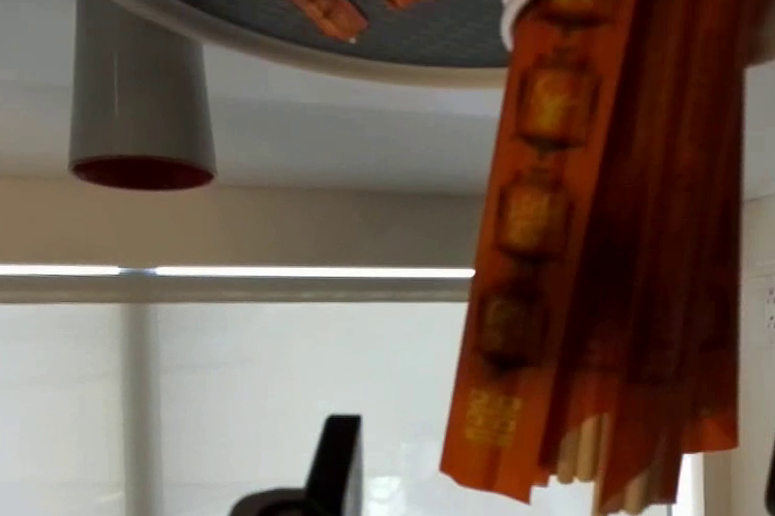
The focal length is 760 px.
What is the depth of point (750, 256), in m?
1.182
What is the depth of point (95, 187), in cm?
94.5
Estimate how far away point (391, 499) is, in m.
1.175
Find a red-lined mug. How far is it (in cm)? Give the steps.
Pixel: (143, 91)
Edges: (73, 87), (207, 92)
Apparent size = √((207 − 73)² + (92 − 87)²) = 134 px
True size ≈ 7.6 cm
Depth = focal length × true size / apparent size = 760 × 7.6 / 134 = 43.1 cm
